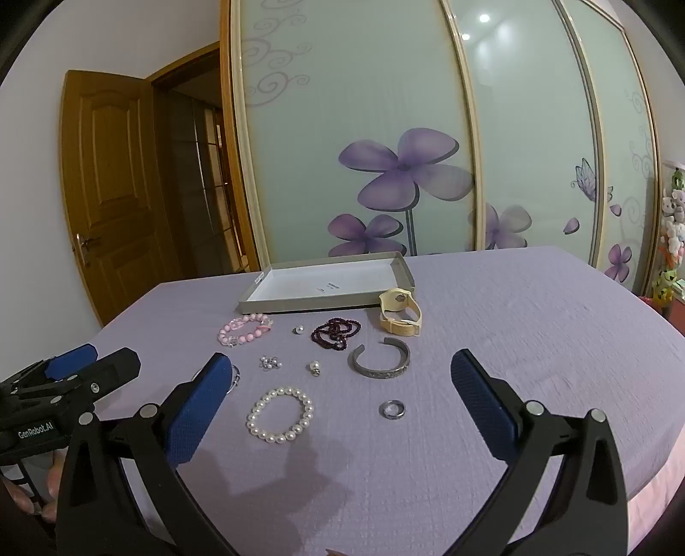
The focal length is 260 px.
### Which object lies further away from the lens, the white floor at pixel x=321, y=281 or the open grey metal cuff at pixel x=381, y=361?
The white floor

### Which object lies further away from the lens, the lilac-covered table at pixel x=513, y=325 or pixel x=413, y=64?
Pixel x=413, y=64

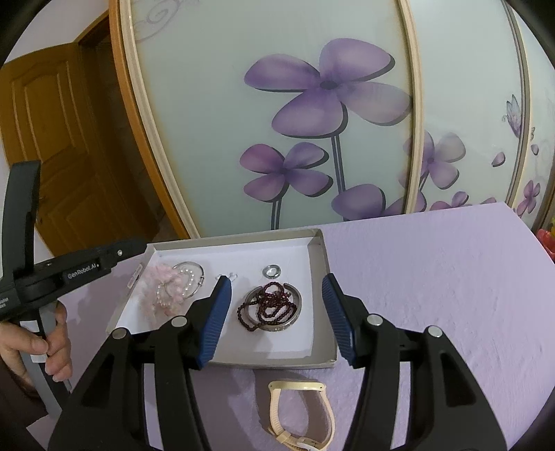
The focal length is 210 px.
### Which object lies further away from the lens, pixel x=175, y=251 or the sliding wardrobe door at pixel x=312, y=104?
The sliding wardrobe door at pixel x=312, y=104

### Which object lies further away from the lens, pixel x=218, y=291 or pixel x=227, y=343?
Pixel x=227, y=343

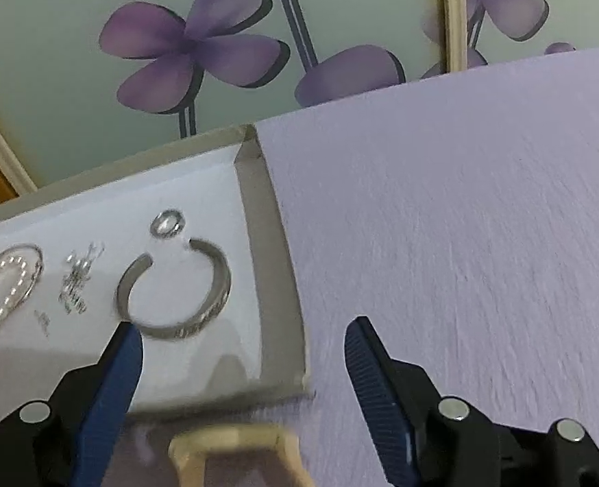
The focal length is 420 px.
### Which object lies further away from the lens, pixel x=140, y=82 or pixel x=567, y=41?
Pixel x=567, y=41

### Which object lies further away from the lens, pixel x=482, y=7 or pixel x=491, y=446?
Pixel x=482, y=7

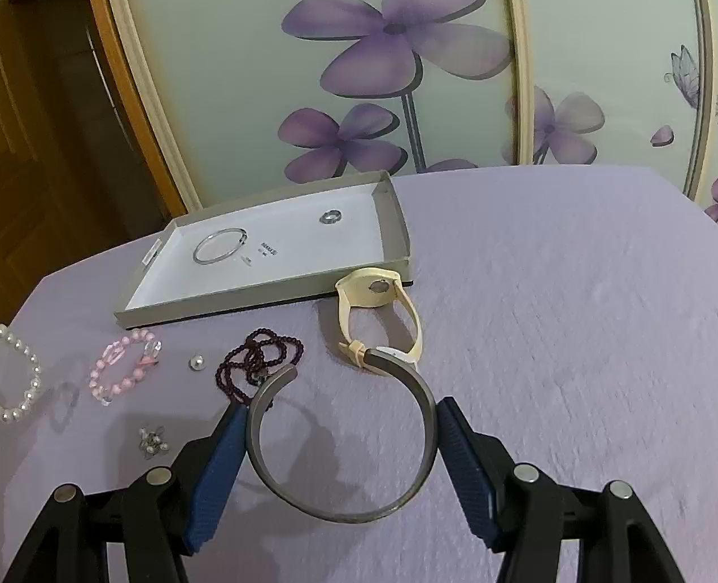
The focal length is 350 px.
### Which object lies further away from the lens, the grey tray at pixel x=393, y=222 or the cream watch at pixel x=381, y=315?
The grey tray

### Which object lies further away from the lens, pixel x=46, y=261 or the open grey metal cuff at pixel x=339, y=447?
Pixel x=46, y=261

